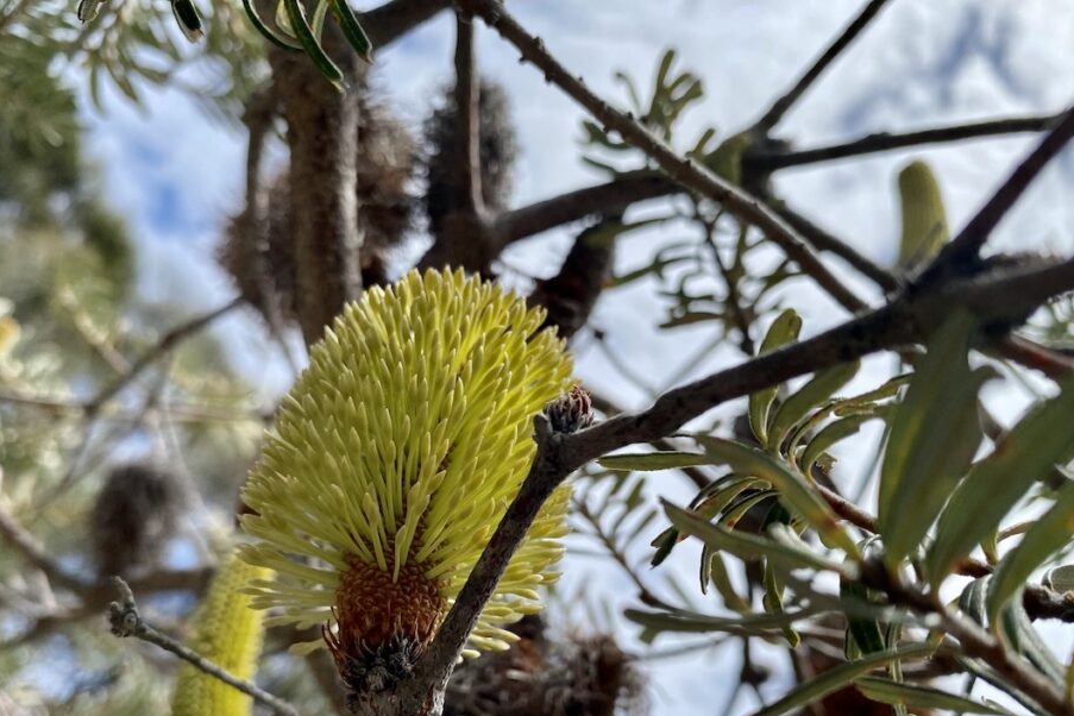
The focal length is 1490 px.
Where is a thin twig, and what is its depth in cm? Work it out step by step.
Position in the image: (893, 142)
Edges: (745, 163), (1056, 119)
Size in pixels = √((1056 - 745)² + (163 - 119)²) = 314 px
True size ≈ 11.6 cm
Depth = focal length × true size / size in pixels = 1490 × 11.6 / 314 = 55.0 cm
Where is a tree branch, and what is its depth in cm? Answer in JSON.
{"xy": [265, 699], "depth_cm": 38.5}
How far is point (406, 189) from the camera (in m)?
0.594
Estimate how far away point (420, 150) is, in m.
0.606
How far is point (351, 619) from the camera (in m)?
0.333
